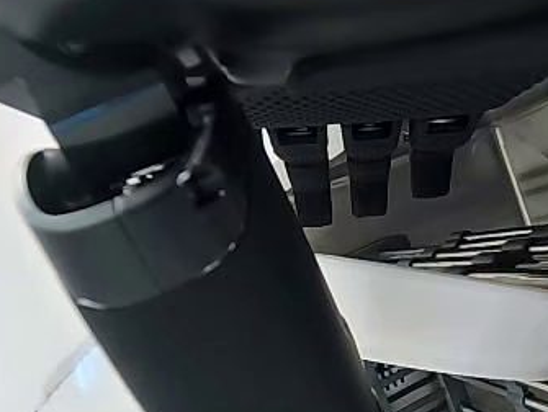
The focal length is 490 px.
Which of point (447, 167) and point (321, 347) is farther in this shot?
point (447, 167)

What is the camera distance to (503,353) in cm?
14.6

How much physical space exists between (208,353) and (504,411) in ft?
1.010

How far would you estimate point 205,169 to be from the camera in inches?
2.35

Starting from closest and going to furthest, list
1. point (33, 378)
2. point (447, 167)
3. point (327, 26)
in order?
1. point (327, 26)
2. point (447, 167)
3. point (33, 378)

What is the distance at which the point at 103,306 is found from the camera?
2.44 inches

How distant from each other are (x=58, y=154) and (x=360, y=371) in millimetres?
56

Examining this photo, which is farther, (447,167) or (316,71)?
(447,167)

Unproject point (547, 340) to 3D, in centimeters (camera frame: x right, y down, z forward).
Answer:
(8.5, 4.2, 14.5)

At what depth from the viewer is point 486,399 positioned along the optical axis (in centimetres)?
31.7

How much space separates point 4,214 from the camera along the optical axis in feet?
1.516

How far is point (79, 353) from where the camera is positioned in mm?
458

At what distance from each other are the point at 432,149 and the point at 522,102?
29.2cm

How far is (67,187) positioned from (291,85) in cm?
3.1

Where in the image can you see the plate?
(470, 322)

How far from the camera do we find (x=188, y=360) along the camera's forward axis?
6.5 centimetres

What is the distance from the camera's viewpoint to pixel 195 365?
65mm

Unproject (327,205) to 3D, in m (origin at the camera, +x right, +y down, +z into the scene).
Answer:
(0.017, 0.000, 0.157)
